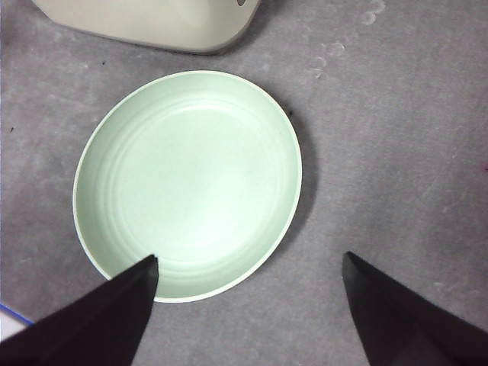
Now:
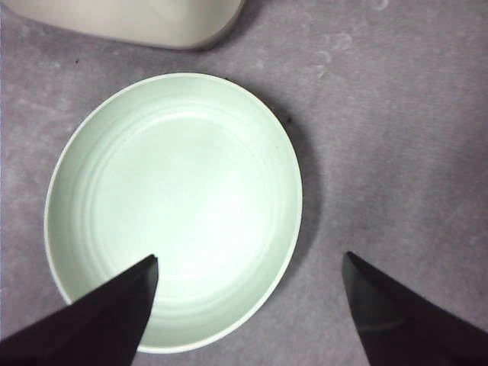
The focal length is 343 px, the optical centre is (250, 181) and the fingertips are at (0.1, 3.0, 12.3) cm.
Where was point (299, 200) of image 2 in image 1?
[299, 177]
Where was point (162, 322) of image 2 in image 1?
[175, 280]
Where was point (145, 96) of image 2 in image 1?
[165, 90]
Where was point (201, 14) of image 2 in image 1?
[219, 21]
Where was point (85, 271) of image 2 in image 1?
[107, 240]
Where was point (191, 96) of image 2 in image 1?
[206, 90]
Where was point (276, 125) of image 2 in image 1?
[281, 114]
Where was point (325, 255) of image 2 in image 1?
[321, 224]
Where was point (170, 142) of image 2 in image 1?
[186, 131]
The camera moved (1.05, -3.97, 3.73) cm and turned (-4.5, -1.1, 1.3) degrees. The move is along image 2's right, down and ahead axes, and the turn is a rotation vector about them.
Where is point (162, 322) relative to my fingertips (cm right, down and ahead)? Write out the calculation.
Match in image 1: (175, 280)
Lens distortion: small
With the camera's turn undone = (175, 280) rotated by (4.5, 1.1, -1.3) degrees = (185, 253)
Parallax in y = 253 − 322 = -69 px
Pixels from centre = 253 − 181 = 72 px
Depth = (focal length × move down − pixels from centre × move ahead) ÷ parallax = (343 × (-3.97) − 72 × 3.73) ÷ (-69) = (-1361.71 − 268.56) ÷ (-69) = -1630.27 ÷ (-69) = 23.6 cm
Right of the camera = (x − centre x) × depth ÷ focal length = (162 − 250) × 23.6 ÷ 343 = -6.1 cm
Down from the camera = (y − centre y) × depth ÷ focal length = (322 − 181) × 23.6 ÷ 343 = 9.7 cm
From the fingertips = (right, down, depth) − fingertips = (-6.1, 9.7, 23.6) − (0.1, 3.0, 12.3) = (-6.2, 6.7, 11.3) cm
Is that point where the fingertips would close? no
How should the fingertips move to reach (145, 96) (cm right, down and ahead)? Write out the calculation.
Match in image 1: (165, 90)
Lens distortion: small
With the camera's turn undone = (165, 90) rotated by (4.5, 1.1, -1.3) degrees = (168, 63)
Parallax in y = 63 − 96 = -33 px
Pixels from centre = 63 − 181 = -118 px
Depth = (focal length × move down − pixels from centre × move ahead) ÷ parallax = (343 × (-3.97) − (-118) × 3.73) ÷ (-33) = (-1361.71 − (-440.14)) ÷ (-33) = -921.57 ÷ (-33) = 27.9 cm
Right of the camera = (x − centre x) × depth ÷ focal length = (145 − 250) × 27.9 ÷ 343 = -8.5 cm
Down from the camera = (y − centre y) × depth ÷ focal length = (96 − 181) × 27.9 ÷ 343 = -6.9 cm
From the fingertips = (right, down, depth) − fingertips = (-8.5, -6.9, 27.9) − (0.1, 3.0, 12.3) = (-8.6, -9.9, 15.6) cm
Is that point where the fingertips would close? no
